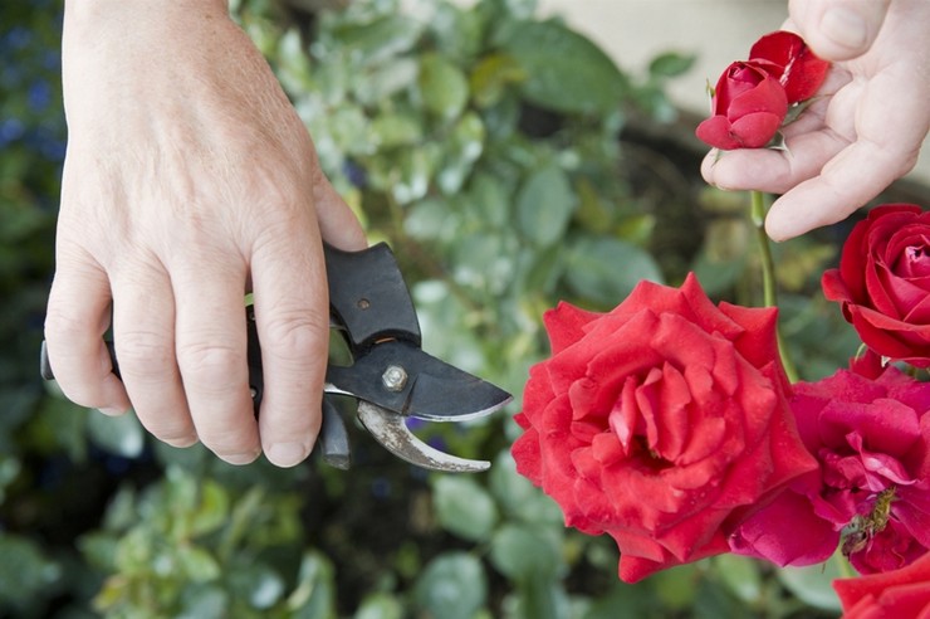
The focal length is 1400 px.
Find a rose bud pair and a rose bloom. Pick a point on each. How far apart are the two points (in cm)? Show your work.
Rose bud pair: pixel (762, 92), depth ≈ 48.4 cm
Rose bloom: pixel (659, 422), depth ≈ 44.4 cm
Offset in the image plane ≈ 11.8 cm
Depth offset = 48.4 − 44.4 = 4.0 cm
Total distance = √(offset in the image plane² + depth offset²) = √(11.8² + 4.0²) = 12.5 cm
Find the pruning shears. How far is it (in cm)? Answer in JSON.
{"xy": [377, 368], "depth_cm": 57.8}
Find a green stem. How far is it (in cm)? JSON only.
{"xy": [768, 274], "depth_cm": 55.1}
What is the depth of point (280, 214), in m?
0.53
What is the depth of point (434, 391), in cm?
56.4
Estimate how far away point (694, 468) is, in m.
0.43
